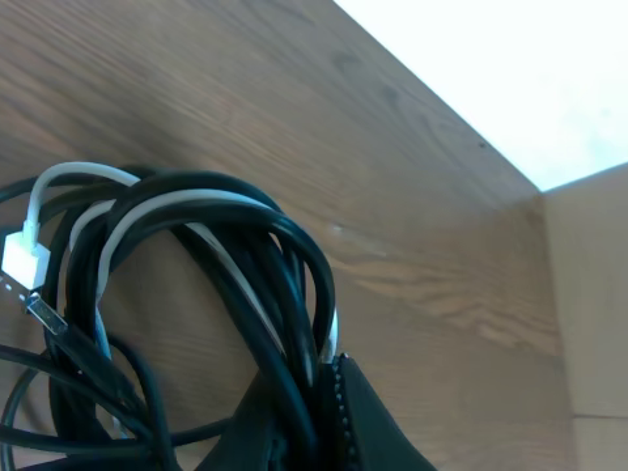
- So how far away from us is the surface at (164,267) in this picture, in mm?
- 292 mm
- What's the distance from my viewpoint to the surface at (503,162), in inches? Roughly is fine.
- 29 in
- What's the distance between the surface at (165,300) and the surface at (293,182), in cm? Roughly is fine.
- 16 cm
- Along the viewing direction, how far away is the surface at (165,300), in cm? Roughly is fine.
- 29 cm
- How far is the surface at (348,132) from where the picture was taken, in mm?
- 470 mm
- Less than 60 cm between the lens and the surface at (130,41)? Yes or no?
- yes
